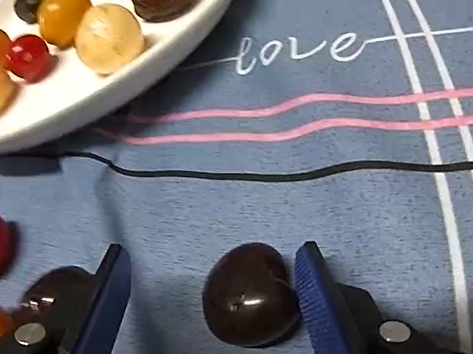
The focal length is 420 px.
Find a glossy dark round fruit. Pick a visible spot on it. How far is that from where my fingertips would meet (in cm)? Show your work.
Where the fingertips would meet: pixel (217, 262), depth ≈ 12.9 cm
Glossy dark round fruit: pixel (252, 305), depth ≈ 11.1 cm
Forward = object depth − fingertip depth = 11.1 − 12.9 = -1.8 cm
Right of the fingertips ≈ 1.0 cm
Down from the fingertips ≈ 0.8 cm
Distance = √(forward² + right² + down²) = √((-1.8)² + 1.0² + 0.8²) = 2.2 cm
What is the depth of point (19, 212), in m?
0.194
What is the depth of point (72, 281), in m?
0.136
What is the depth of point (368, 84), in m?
0.165
